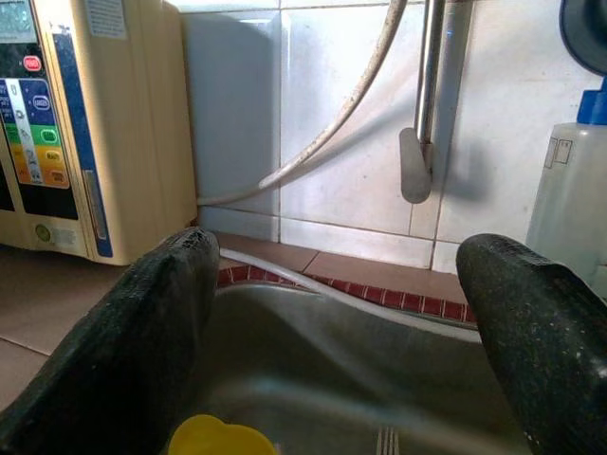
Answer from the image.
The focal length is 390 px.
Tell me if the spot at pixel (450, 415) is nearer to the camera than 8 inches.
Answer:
No
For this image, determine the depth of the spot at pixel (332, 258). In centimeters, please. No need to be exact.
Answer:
46 centimeters
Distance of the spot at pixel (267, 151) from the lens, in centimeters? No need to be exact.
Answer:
47 centimeters
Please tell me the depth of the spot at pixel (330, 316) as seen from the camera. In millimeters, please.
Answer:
399 millimeters
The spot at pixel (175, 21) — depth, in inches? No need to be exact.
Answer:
17 inches
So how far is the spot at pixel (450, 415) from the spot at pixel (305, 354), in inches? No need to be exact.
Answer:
6 inches
